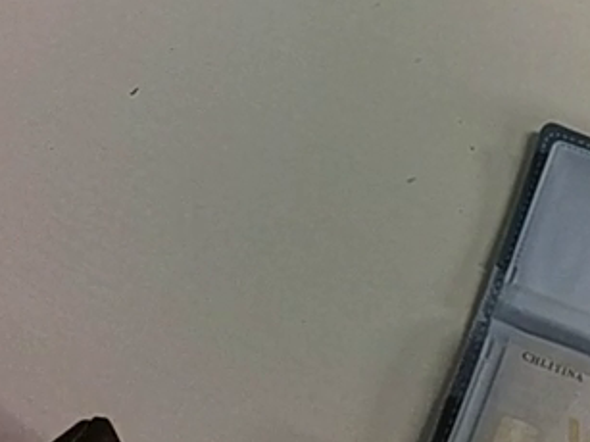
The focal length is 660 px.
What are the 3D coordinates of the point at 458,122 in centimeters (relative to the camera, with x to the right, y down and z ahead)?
(5.6, -3.4, 21.8)

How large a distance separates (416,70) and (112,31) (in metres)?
0.116

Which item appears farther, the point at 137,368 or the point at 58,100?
the point at 58,100

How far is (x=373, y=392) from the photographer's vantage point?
0.177 meters

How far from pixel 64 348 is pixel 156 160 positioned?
0.222 ft

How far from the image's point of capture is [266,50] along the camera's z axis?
0.233m

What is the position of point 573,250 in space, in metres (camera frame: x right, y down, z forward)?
(0.086, 0.011, 0.192)

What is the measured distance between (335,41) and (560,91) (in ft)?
0.283

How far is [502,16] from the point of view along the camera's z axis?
24.2 cm

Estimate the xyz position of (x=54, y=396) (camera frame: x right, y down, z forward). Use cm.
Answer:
(-6.9, 5.1, 17.6)

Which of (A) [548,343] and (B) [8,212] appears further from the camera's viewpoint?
(B) [8,212]

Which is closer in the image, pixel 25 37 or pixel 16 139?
pixel 16 139

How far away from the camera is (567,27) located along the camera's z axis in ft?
0.788

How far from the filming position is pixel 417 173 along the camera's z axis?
0.686ft

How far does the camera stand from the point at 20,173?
0.209m

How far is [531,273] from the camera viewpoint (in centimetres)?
19.0

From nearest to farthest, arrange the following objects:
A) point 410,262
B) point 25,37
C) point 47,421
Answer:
point 47,421
point 410,262
point 25,37

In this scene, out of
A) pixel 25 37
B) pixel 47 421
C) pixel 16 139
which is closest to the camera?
pixel 47 421

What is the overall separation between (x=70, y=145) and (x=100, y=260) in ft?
0.147

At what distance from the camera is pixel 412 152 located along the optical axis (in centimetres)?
21.3

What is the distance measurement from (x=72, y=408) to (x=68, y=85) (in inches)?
4.48

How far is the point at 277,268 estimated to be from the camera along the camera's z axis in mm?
195

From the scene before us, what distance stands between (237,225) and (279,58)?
0.222ft
